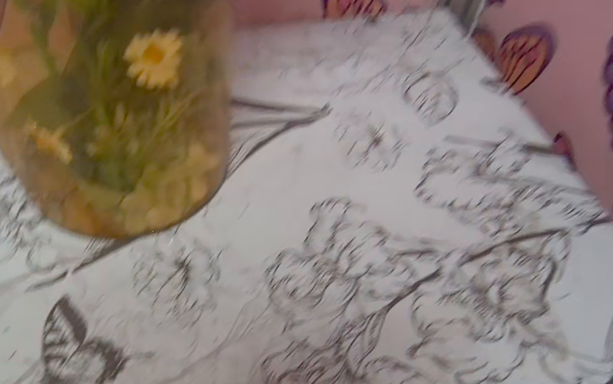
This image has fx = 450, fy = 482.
point (330, 333)/point (537, 177) closer to camera:
point (330, 333)
depth reading for point (453, 183) (inches):
13.3
sensor-to-point (423, 182) distance (inches):
13.2
point (137, 347) depth value (inches):
9.1
